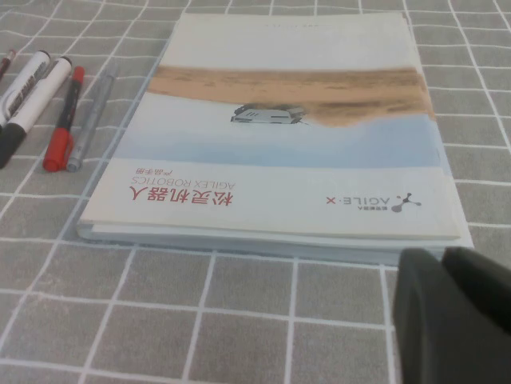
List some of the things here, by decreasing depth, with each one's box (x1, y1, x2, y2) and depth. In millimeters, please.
- white marker: [0, 50, 50, 132], 424 mm
- gray pen: [66, 63, 118, 172], 420 mm
- white marker: [0, 57, 72, 169], 364 mm
- red marker: [43, 66, 85, 172], 345 mm
- white book: [78, 14, 472, 262], 329 mm

